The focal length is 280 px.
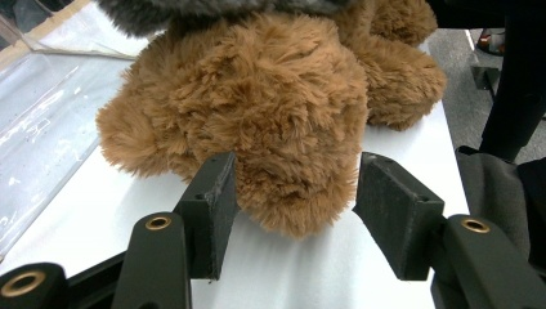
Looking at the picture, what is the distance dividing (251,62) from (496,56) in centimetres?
174.2

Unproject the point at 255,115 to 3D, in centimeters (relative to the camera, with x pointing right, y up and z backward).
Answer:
(-0.8, 1.7, -12.1)

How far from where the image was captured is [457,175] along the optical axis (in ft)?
0.673

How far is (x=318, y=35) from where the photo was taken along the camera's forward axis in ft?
0.410

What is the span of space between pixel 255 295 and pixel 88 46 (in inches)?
14.25

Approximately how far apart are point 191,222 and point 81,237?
17.9cm

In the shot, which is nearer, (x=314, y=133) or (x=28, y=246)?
(x=314, y=133)

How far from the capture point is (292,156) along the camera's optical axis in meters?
0.127

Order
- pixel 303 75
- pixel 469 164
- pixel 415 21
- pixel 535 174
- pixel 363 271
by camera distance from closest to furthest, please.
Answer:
pixel 303 75 < pixel 363 271 < pixel 415 21 < pixel 535 174 < pixel 469 164

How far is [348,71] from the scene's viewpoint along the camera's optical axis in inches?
5.02

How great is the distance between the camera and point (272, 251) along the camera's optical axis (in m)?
0.182

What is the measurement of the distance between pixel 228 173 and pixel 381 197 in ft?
0.153

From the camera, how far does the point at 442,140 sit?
226mm

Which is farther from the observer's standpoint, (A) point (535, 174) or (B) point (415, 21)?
(A) point (535, 174)

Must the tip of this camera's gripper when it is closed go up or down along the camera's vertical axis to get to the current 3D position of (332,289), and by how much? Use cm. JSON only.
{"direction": "down", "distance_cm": 7.3}

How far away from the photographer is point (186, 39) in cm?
12.8

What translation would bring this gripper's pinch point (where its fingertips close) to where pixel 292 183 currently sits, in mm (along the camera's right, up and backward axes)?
(0, -7, -24)

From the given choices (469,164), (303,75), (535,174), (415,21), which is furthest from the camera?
(469,164)

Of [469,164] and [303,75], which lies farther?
[469,164]

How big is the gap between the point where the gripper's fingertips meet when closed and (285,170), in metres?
0.018

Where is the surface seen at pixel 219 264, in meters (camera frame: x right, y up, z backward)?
(-0.015, -0.030, -0.077)

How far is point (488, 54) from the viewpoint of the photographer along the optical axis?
1.391m

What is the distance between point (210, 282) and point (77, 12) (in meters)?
0.466

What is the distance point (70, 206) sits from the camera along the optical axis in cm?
21.5

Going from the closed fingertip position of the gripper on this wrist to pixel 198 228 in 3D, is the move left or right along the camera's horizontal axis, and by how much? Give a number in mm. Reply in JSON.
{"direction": "left", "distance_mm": 28}

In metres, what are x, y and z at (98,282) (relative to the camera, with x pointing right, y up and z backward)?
(-0.038, -0.028, -0.060)

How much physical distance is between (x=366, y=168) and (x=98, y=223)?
200 mm
